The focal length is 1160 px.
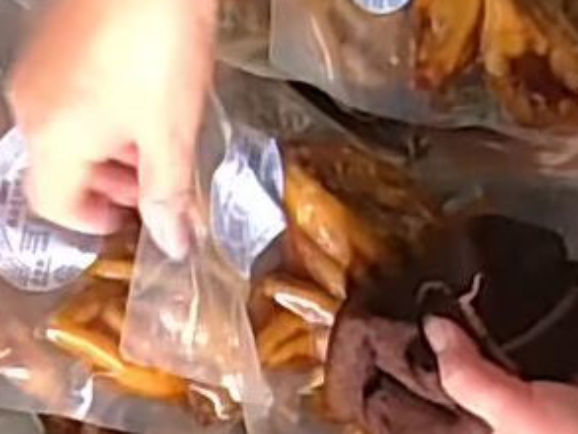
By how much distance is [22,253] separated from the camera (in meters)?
0.478

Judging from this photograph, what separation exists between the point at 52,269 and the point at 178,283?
56 millimetres

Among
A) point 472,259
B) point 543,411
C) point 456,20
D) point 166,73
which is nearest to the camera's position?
point 166,73

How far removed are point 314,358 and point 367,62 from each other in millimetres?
151

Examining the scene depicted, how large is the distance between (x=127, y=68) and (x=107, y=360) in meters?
0.142

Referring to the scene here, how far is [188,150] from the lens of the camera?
1.378 feet

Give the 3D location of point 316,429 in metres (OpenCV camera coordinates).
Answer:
(0.012, 0.099, 0.557)

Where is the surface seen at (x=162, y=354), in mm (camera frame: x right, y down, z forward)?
(-55, 59, 504)

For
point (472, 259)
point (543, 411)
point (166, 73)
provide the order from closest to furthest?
point (166, 73)
point (543, 411)
point (472, 259)

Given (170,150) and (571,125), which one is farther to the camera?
(571,125)

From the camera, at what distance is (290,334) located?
0.534m

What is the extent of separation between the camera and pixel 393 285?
21.18 inches

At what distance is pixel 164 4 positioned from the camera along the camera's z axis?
389mm

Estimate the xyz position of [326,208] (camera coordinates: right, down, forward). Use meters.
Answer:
(0.017, -0.004, 0.535)

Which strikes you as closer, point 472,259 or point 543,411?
point 543,411

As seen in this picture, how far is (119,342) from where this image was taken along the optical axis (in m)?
0.483

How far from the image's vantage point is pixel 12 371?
1.590 ft

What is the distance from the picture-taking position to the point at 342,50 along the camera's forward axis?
22.56 inches

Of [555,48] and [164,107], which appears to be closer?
[164,107]

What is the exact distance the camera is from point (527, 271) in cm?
53.5

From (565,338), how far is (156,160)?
21.1 centimetres

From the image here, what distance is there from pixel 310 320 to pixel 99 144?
16.1cm

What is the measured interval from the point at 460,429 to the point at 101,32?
8.93 inches
